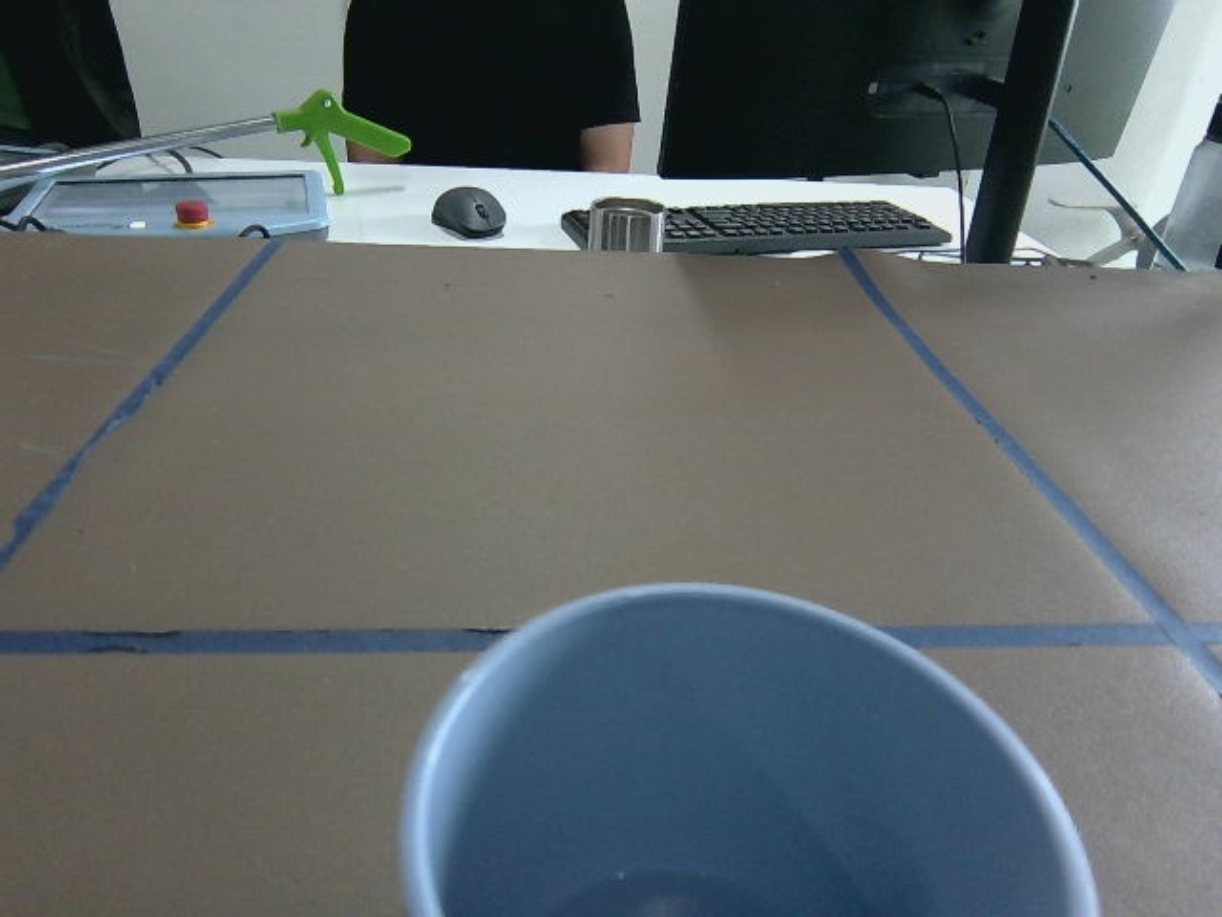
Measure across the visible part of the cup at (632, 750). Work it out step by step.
True size ≈ 7.9 cm
Edges: (417, 750), (1026, 750)
Apparent size = 1026 - 417 = 609 px
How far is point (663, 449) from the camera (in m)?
0.389
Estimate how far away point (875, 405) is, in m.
0.439
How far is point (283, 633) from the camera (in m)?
0.276
